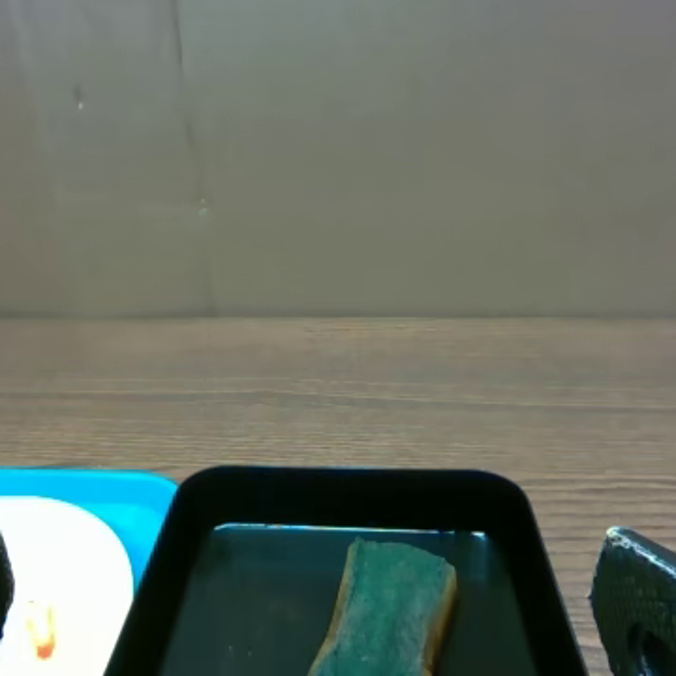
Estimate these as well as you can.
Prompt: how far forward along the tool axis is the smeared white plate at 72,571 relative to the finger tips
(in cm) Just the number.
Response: 16.6

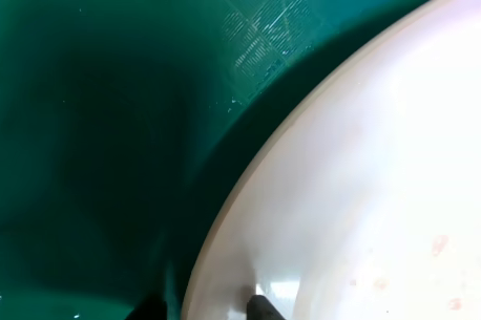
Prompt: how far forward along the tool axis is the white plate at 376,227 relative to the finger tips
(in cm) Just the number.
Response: 1.0

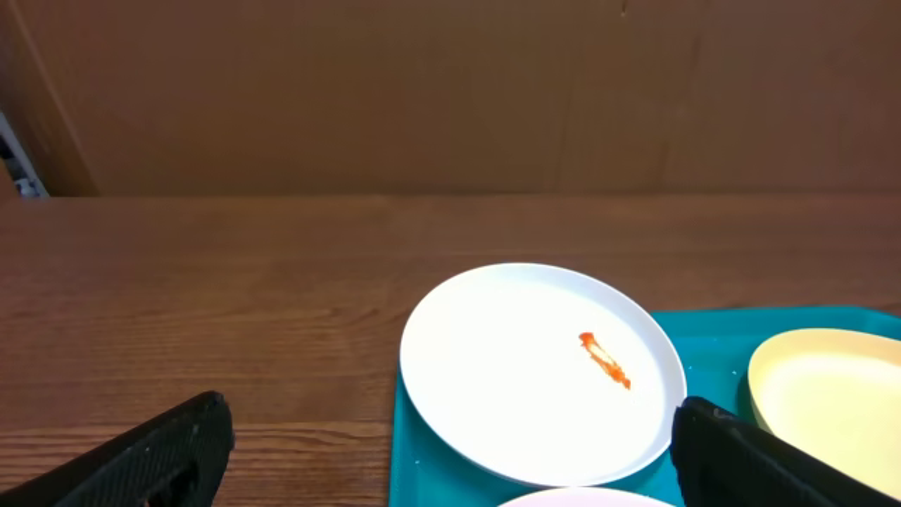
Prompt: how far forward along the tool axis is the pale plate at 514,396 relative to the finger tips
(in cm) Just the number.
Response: 16.3

